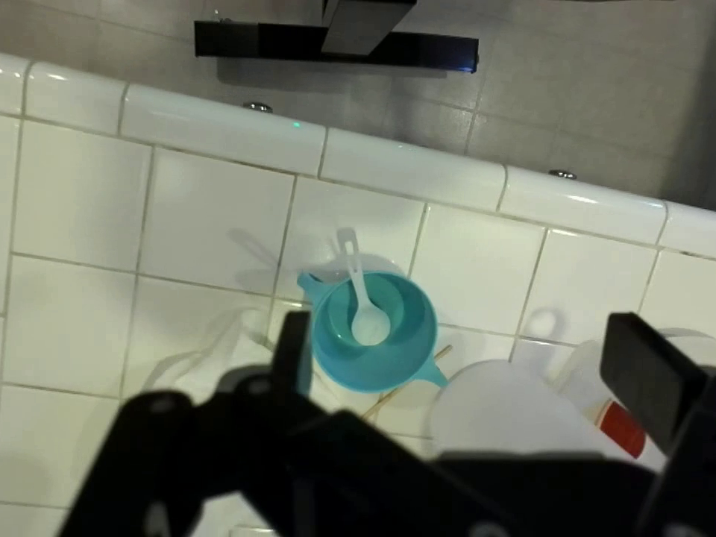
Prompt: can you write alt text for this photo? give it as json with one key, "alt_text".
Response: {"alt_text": "a white spoon resting in a blue bowl on a white tiled counter, with dark gripper parts in the foreground"}

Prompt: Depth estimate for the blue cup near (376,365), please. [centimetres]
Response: 45.7 centimeters

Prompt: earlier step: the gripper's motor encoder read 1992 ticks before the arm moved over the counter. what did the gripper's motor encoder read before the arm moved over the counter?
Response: 1992 ticks

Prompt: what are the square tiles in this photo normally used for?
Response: they're normally used to cover surfaces like counters, walls or floors so they're easy to clean.

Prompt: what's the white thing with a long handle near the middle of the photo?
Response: it's a white spoon.

